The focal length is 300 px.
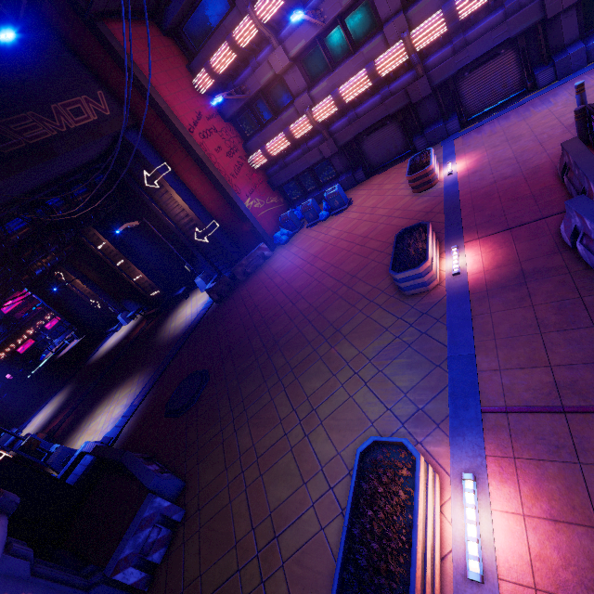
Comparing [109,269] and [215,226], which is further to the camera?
[109,269]

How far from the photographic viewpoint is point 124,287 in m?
26.6

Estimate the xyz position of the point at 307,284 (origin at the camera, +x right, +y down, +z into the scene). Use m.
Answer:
(0.43, -0.51, 12.02)

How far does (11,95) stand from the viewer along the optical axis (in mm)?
11344

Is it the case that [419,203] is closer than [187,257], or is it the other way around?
[419,203]

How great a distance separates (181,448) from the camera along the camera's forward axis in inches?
356

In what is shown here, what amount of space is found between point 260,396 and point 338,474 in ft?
11.7

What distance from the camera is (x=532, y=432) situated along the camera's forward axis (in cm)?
434

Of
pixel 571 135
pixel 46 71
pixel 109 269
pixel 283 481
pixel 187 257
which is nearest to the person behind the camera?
pixel 283 481

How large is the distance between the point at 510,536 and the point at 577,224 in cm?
560

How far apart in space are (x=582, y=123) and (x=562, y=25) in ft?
23.5

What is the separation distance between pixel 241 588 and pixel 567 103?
651 inches

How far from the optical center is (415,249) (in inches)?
316

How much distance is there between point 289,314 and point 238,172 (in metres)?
10.5

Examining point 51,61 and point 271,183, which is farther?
point 271,183

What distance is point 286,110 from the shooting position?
53.2ft

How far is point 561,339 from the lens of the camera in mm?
5023

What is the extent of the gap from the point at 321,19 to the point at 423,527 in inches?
694

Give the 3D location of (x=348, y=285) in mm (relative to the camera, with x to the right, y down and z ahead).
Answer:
(1763, -397, 10164)

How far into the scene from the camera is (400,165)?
15.6 m

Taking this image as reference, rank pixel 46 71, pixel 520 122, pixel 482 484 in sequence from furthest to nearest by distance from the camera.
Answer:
pixel 46 71 → pixel 520 122 → pixel 482 484

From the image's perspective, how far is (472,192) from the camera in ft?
32.2

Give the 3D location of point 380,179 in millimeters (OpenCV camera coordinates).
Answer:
(4460, -6303, 15945)
